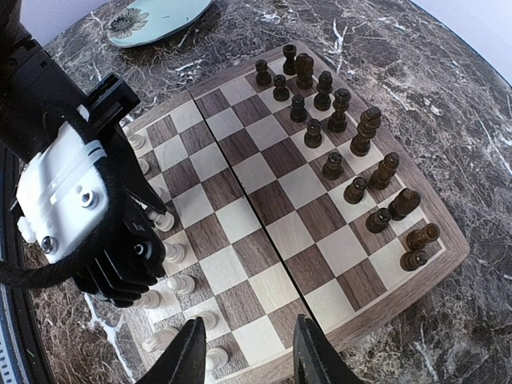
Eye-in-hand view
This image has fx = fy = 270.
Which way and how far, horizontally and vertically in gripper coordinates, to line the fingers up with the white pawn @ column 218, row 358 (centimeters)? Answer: The in-plane displacement from the gripper axis to the white pawn @ column 218, row 358 amounts to 2.3 cm to the left and 9.7 cm down.
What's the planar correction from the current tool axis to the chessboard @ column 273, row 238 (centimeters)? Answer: The gripper should go 1.8 cm to the right and 3.4 cm down.
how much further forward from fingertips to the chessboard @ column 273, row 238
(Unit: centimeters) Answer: Estimated 11.1 cm.
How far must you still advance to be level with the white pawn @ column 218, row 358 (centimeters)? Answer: Something like 4.4 cm.
